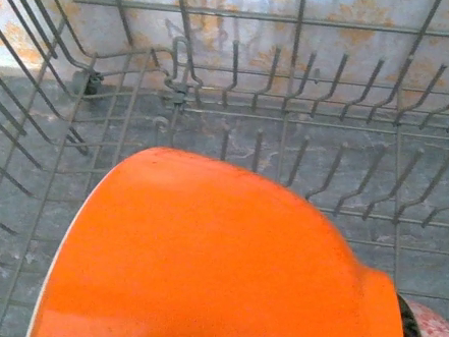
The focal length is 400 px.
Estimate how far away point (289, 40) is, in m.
0.38
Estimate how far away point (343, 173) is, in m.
0.41
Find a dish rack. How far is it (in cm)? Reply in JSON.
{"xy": [424, 152], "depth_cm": 41.2}
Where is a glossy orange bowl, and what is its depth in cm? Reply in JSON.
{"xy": [213, 335], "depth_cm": 6.3}
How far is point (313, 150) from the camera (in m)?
0.42
